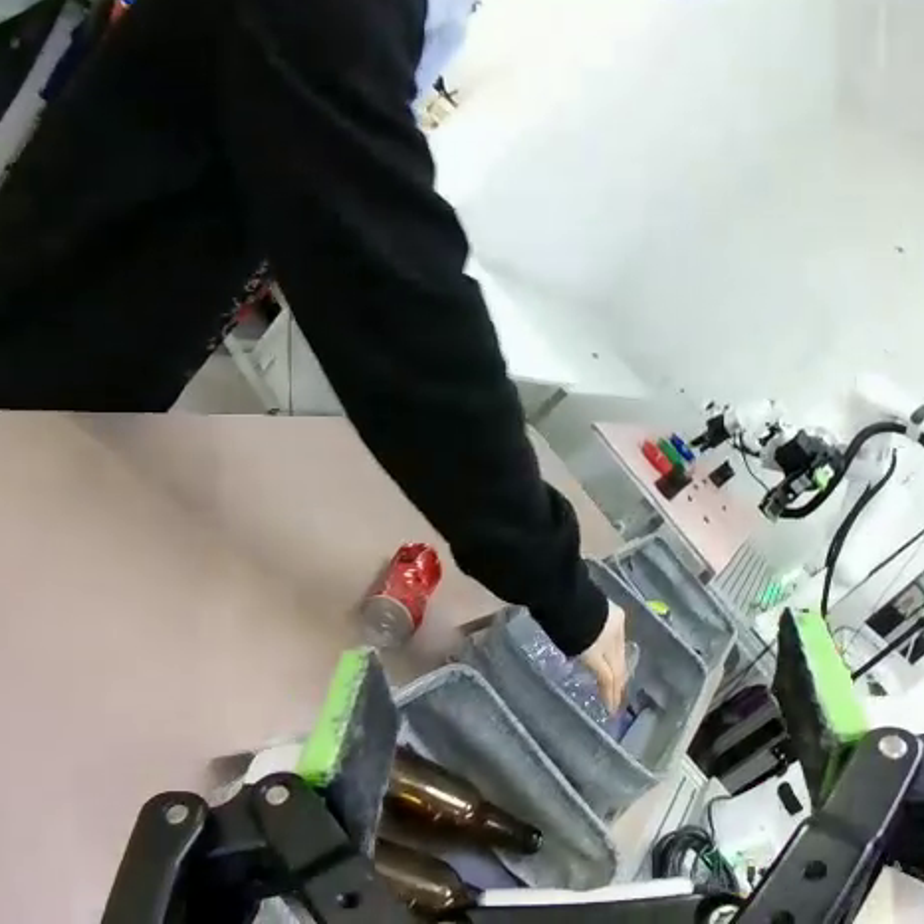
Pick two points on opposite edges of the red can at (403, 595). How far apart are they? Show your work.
Real span ≈ 4.6 cm
Edge pixels: (378, 583), (424, 606)
Span in pixels = √((424 - 378)² + (606 - 583)²) = 51 px
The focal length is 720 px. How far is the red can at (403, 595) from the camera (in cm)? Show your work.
Depth = focal length × real span / span in pixels = 720 × 4.6 / 51 = 64.9 cm
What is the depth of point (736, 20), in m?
2.275
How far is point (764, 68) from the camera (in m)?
2.679
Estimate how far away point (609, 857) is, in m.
0.516
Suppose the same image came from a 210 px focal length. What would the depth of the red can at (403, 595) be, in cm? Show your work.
Depth = focal length × real span / span in pixels = 210 × 4.6 / 51 = 18.9 cm
